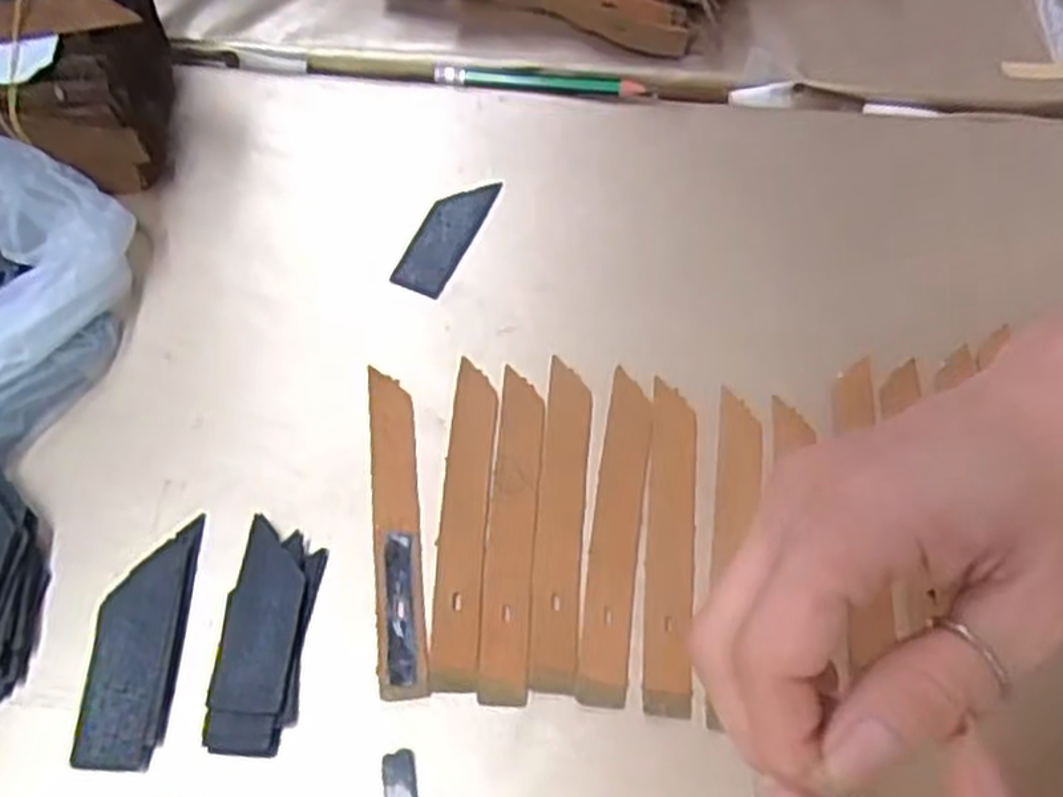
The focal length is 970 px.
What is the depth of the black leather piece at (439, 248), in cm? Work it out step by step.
Endpoints: (499, 181), (429, 298)
Actual size: about 5.8 cm
Size in pixels = sqrt((499 - 429)^2 + (298 - 181)^2) = 136 px
Depth = focal length * actual size / size in pixels = 970 * 5.8 / 136 = 41.4 cm
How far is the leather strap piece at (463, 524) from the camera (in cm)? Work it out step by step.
Endpoints: (475, 366), (449, 692)
Actual size: about 11.9 cm
Size in pixels = sqrt((475 - 449)^2 + (692 - 366)^2) = 327 px
Depth = focal length * actual size / size in pixels = 970 * 11.9 / 327 = 35.3 cm
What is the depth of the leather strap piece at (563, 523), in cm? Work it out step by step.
Endpoints: (569, 369), (550, 692)
Actual size: about 11.8 cm
Size in pixels = sqrt((569 - 550)^2 + (692 - 369)^2) = 324 px
Depth = focal length * actual size / size in pixels = 970 * 11.8 / 324 = 35.3 cm
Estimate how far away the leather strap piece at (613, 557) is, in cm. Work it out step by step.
Endpoints: (629, 375), (596, 706)
Actual size: about 12.1 cm
Size in pixels = sqrt((629 - 596)^2 + (706 - 375)^2) = 333 px
Depth = focal length * actual size / size in pixels = 970 * 12.1 / 333 = 35.2 cm
